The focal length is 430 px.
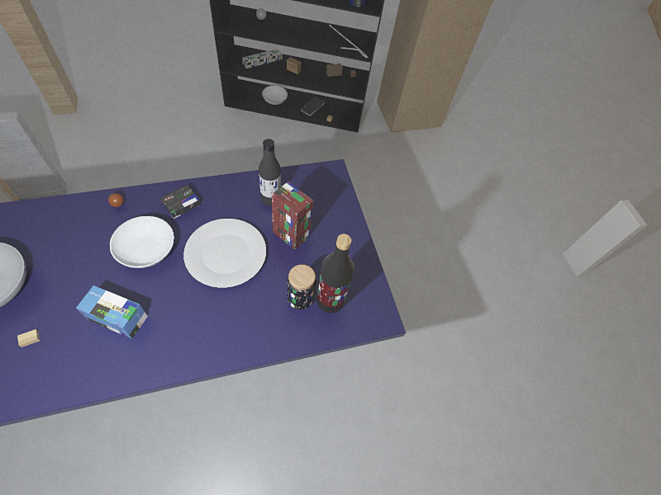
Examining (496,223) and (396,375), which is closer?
(396,375)

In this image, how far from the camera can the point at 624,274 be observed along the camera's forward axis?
6.972ft

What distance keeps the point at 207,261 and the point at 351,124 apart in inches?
62.34

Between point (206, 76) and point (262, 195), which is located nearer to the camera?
point (262, 195)

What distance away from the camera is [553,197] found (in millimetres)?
2349

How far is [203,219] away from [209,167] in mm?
1066

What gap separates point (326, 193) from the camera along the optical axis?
1.345 m

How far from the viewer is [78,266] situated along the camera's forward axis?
113.7 cm

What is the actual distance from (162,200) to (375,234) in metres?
1.121

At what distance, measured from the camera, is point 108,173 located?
214.9 cm

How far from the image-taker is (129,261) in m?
1.143

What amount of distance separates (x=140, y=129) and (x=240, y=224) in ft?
4.743

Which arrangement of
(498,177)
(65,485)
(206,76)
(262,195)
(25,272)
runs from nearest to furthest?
1. (25,272)
2. (262,195)
3. (65,485)
4. (498,177)
5. (206,76)

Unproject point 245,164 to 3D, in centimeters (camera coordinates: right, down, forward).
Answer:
(-44.6, -43.7, 226.5)

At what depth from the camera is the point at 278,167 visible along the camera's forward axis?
1.190 metres

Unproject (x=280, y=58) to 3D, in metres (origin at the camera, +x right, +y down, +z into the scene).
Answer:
(-0.276, -1.044, 2.376)

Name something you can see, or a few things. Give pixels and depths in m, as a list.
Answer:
- box [180, 201]: 1.243 m
- bowl [141, 242]: 1.188 m
- block [28, 337]: 1.014 m
- ball [116, 200]: 1.216 m

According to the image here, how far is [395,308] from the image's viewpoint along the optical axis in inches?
45.69
